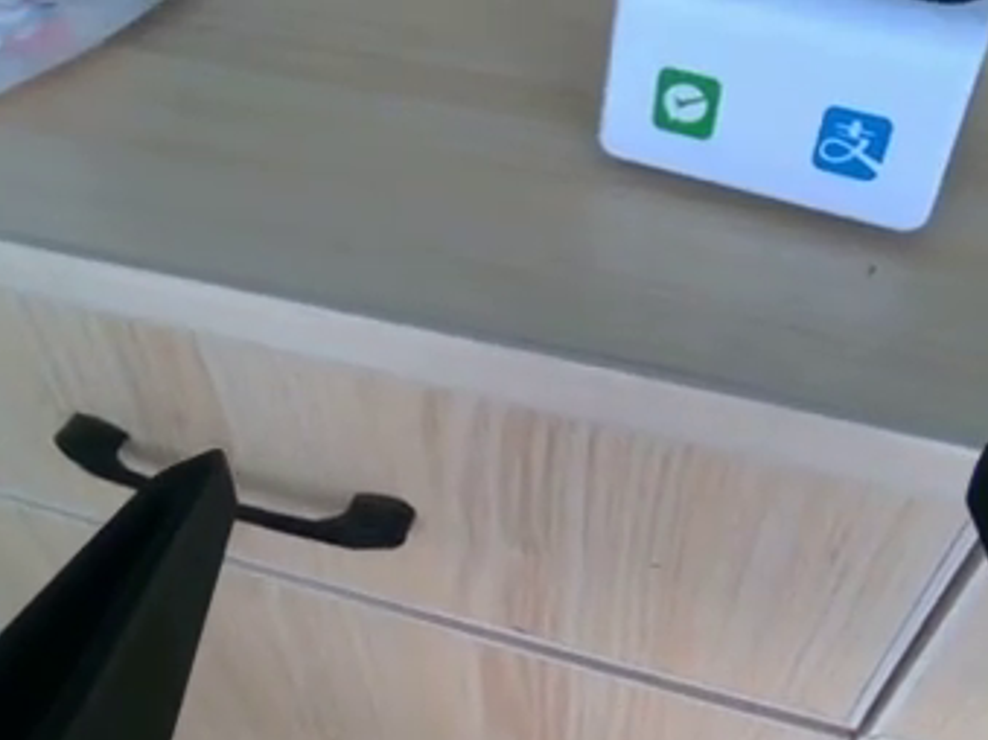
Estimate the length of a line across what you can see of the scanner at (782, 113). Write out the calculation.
True size: about 9.3 cm
Edges: (601, 113), (966, 113)
Size in the image = 966 - 601 = 365 px
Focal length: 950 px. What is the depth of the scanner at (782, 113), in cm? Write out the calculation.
Depth = focal length * true size / size in the image = 950 * 9.3 / 365 = 24.2 cm
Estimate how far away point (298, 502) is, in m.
0.323
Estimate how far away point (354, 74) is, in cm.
30.2
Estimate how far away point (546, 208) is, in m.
0.265
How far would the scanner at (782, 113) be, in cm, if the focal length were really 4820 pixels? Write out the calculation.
Depth = focal length * true size / size in the image = 4820 * 9.3 / 365 = 122.8 cm
